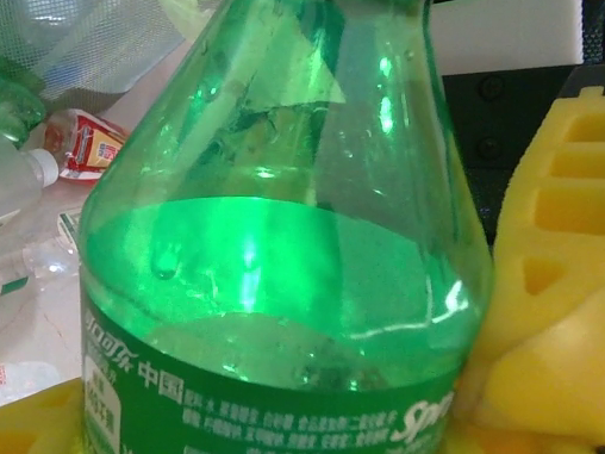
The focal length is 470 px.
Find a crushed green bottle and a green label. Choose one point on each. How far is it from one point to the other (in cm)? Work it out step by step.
Crushed green bottle: pixel (285, 256), depth ~ 4.8 cm
Green label: pixel (185, 439), depth ~ 5.2 cm
Gap in the image plane ~ 2.3 cm
Depth gap = 5.2 - 4.8 = 0.4 cm
Straight-line distance = sqrt(gap in the image plane**2 + depth gap**2) = sqrt(2.3**2 + 0.4**2) = 2.3 cm
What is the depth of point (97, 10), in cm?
33.0
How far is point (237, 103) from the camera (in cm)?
5.5
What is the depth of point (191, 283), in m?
0.05
